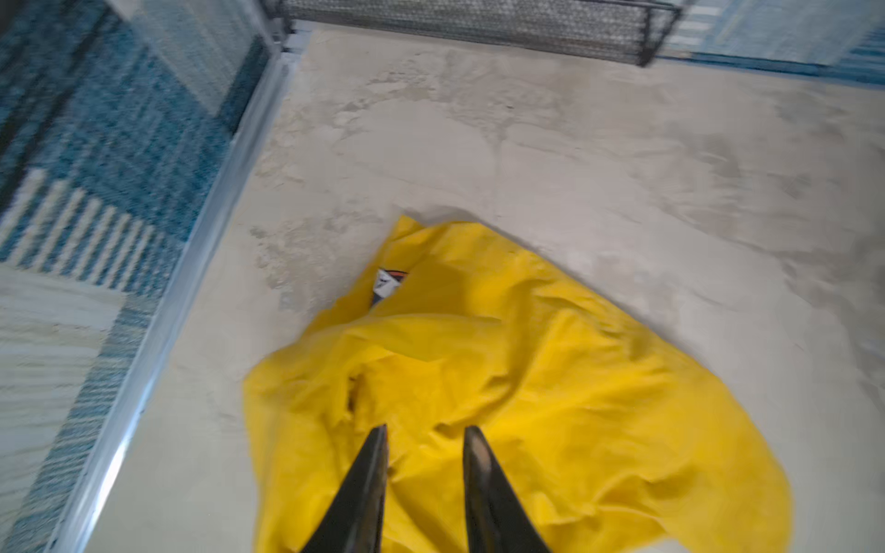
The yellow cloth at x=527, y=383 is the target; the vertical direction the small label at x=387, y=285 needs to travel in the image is down.
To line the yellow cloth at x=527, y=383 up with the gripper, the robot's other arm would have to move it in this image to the left.
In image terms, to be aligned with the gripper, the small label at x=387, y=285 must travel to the right.
